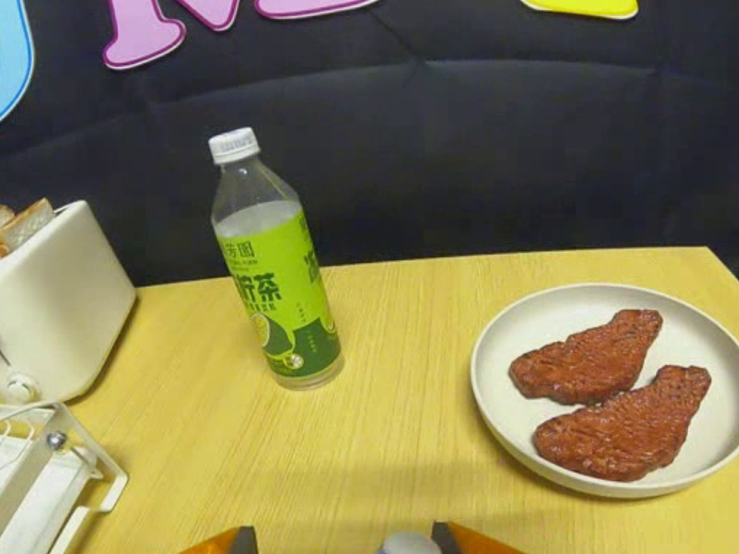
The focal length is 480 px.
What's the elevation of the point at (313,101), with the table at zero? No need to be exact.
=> 8 inches.
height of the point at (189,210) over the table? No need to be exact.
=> 4 inches.
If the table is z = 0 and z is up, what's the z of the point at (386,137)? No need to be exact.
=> 5 inches.
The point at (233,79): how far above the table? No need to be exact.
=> 10 inches.
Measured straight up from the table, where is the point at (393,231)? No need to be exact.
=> 0 inches.
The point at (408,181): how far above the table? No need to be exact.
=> 3 inches.
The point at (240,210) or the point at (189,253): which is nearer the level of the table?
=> The point at (189,253).
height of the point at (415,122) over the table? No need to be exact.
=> 6 inches.
